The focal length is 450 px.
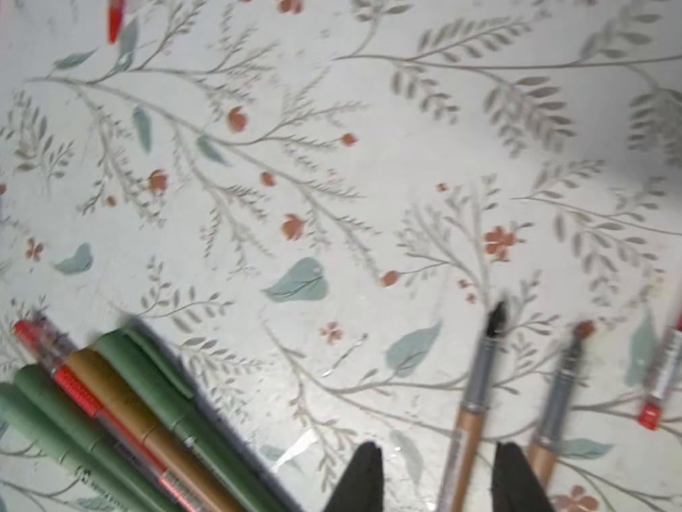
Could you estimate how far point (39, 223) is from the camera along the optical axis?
290 mm

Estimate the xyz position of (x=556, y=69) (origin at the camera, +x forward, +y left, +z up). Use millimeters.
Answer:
(165, -87, 71)

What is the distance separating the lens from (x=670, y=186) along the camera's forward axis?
151 mm

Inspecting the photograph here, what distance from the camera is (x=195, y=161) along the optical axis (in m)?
0.244

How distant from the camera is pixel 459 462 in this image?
0.194 meters

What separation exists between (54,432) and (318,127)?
0.673 feet

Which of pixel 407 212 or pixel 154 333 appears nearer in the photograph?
pixel 407 212

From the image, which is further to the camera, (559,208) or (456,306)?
(456,306)

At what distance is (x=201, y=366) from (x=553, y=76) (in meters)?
0.211

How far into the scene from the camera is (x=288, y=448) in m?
0.238

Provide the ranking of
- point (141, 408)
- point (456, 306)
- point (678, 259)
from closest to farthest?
point (678, 259)
point (456, 306)
point (141, 408)

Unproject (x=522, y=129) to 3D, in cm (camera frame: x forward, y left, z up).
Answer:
(17.4, -7.5, 4.9)

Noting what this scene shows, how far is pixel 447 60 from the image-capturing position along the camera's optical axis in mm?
184

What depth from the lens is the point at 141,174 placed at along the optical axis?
258 mm

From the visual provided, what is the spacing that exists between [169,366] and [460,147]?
0.583 ft

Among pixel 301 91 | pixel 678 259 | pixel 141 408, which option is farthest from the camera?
pixel 141 408

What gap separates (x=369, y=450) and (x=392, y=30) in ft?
0.534

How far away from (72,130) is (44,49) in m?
0.045

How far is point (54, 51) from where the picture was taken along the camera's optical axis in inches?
10.80

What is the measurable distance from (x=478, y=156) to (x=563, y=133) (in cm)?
3.6

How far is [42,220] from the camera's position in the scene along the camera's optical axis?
289 millimetres

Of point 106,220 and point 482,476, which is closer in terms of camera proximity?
point 482,476

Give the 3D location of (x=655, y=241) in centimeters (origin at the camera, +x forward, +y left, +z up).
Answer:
(15.6, -12.2, 0.4)
